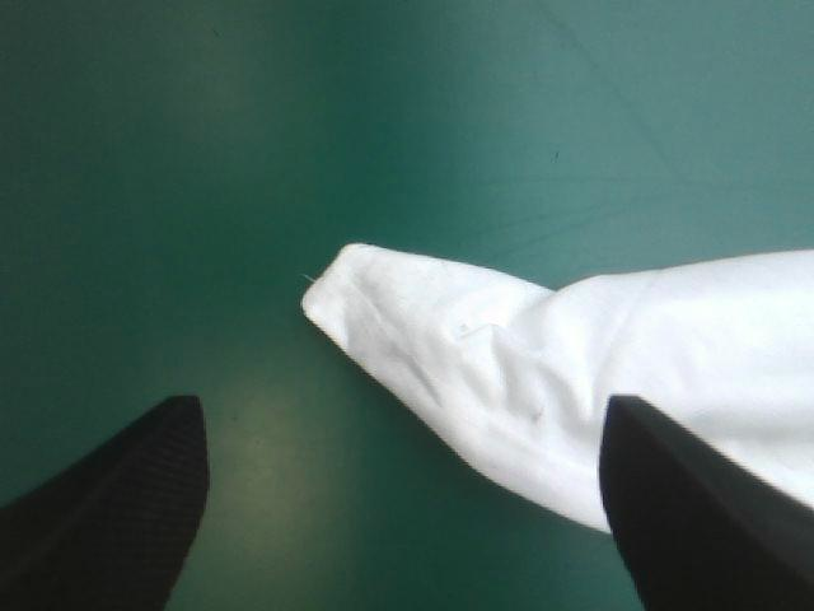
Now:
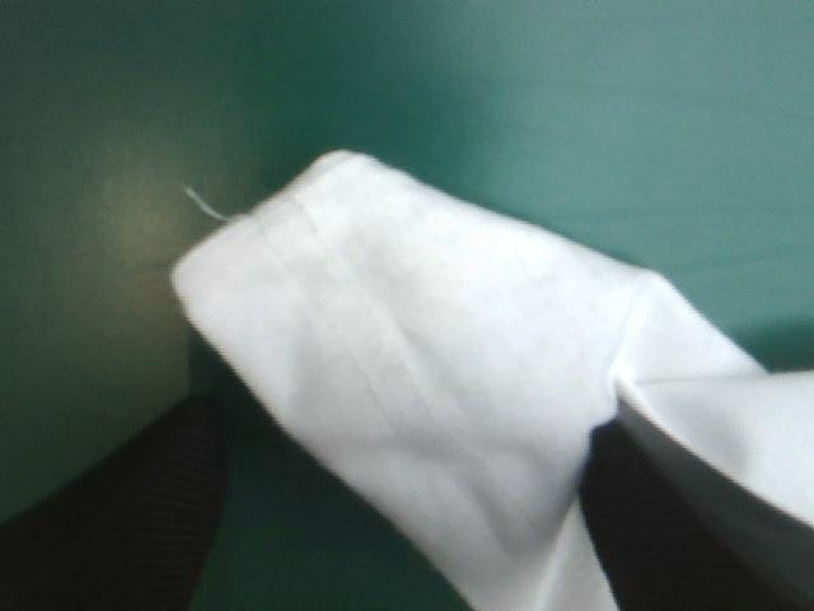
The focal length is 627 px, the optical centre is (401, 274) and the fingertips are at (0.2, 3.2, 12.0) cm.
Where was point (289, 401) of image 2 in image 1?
[346, 342]
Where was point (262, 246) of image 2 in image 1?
[326, 286]
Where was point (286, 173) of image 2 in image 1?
[330, 258]
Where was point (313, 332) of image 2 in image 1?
[349, 314]
